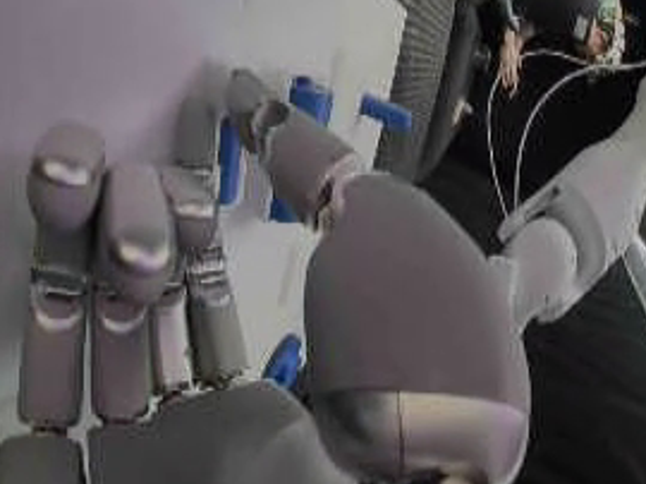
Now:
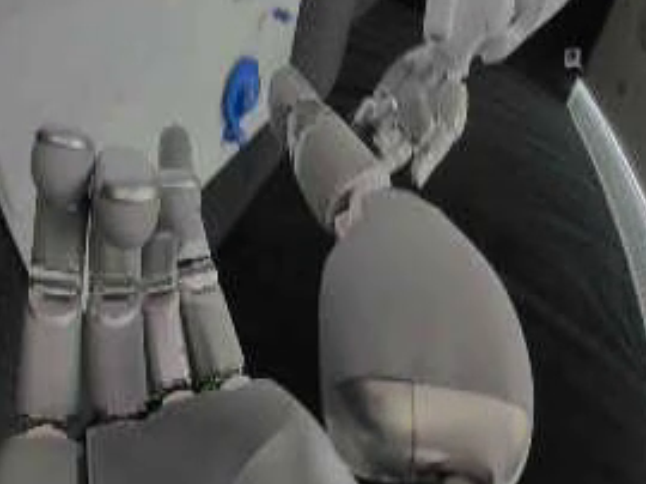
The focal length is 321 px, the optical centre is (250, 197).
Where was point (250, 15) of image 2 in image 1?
[294, 309]
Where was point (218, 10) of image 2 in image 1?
[263, 321]
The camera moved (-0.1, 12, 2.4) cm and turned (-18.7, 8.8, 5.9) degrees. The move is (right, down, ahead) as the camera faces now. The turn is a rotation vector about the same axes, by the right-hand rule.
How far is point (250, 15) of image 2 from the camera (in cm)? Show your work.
Match in image 1: (294, 309)
Lens distortion: too large to triangulate
Depth ~ 29.7 cm
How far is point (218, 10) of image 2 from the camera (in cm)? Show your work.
Match in image 1: (263, 321)
Lens distortion: too large to triangulate
Depth ~ 25.0 cm
